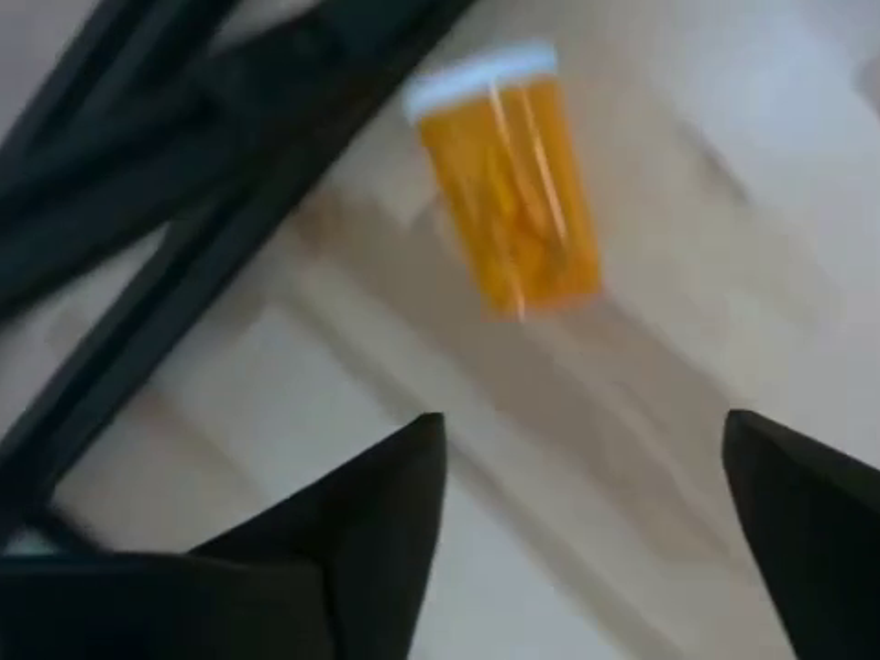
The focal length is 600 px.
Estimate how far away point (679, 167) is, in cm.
19.4
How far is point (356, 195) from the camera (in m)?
0.205
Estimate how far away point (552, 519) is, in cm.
23.0
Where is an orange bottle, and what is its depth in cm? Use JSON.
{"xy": [508, 175], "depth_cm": 17.2}
